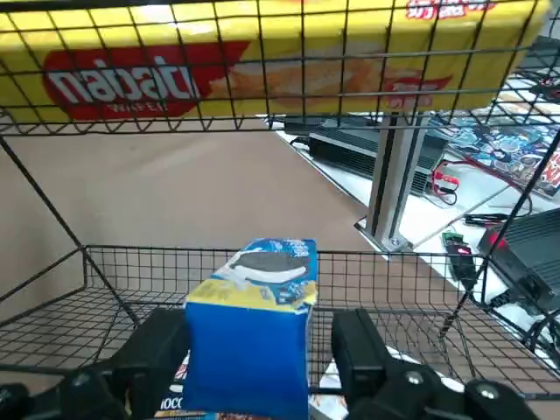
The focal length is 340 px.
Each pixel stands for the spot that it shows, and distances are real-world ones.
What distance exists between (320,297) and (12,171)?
28.99 inches

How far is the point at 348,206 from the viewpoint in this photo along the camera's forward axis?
605mm

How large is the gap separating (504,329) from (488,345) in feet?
0.106

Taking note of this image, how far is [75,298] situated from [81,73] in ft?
1.587

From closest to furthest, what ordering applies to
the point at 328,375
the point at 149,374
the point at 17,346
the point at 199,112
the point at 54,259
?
the point at 149,374
the point at 199,112
the point at 328,375
the point at 17,346
the point at 54,259

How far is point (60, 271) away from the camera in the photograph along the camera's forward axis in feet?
1.762

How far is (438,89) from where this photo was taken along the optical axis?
4.63 inches

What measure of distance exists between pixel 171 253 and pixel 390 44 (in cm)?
50.5

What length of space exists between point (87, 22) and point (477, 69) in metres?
0.125

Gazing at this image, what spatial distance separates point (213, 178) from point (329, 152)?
242 millimetres

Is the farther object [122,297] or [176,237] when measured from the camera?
[176,237]

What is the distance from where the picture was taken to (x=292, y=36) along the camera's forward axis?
0.103 metres

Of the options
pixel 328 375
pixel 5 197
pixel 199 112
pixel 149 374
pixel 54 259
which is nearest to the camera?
pixel 149 374

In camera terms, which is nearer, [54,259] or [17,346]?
[17,346]

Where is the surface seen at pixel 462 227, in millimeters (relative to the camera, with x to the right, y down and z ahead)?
(297, 22, 556)

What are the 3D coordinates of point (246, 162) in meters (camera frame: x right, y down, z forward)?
(-0.077, -0.109, 0.720)

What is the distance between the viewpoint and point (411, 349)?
41.2 centimetres

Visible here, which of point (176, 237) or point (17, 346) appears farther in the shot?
point (176, 237)

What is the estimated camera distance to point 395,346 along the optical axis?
40.3 centimetres

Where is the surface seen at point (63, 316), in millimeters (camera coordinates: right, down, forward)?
(-312, 146, 478)

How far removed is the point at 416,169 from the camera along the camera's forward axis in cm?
59.0

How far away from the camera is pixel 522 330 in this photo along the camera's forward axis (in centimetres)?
41.4

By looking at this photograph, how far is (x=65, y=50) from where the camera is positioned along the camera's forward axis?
0.110 meters
